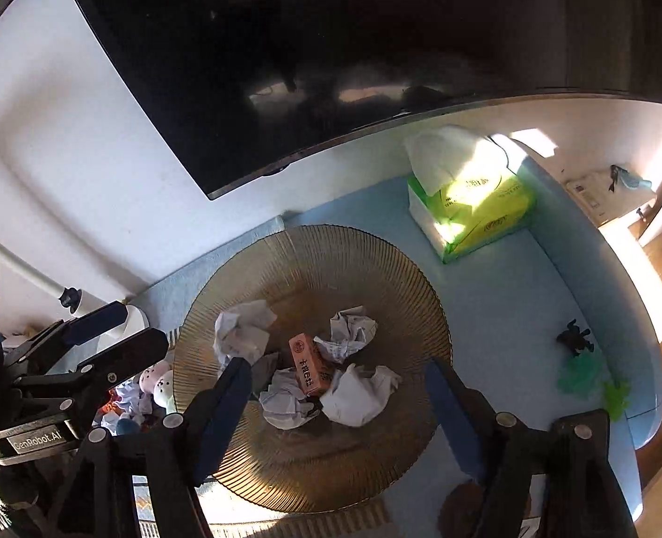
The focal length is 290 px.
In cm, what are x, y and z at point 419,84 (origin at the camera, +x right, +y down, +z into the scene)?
(6.9, -14.7, 18.7)

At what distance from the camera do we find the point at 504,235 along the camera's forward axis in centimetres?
30.1

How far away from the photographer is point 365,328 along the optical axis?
24.8 centimetres

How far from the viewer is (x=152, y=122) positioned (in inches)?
6.16

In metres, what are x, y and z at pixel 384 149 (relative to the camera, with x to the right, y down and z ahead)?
(0.071, -0.159, 0.355)

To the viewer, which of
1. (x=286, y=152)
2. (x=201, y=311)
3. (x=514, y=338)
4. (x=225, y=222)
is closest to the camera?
(x=286, y=152)

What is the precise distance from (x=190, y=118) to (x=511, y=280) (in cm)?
34.2

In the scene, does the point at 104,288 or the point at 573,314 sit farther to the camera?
the point at 104,288

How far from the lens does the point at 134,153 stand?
0.25 meters

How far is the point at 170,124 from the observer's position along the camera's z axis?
164mm

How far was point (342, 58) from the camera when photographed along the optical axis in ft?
0.53

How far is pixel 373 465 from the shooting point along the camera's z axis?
194 millimetres

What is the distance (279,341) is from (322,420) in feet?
0.33

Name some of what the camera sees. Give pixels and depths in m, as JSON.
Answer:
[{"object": "ribbed amber plate", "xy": [380, 273], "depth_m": 0.272}, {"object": "small orange box", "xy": [308, 364], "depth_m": 0.247}]

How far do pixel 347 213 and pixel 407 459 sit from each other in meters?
0.30

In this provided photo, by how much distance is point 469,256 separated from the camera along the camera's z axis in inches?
12.08

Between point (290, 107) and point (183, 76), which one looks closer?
point (183, 76)

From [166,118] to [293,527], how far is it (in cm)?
37.8
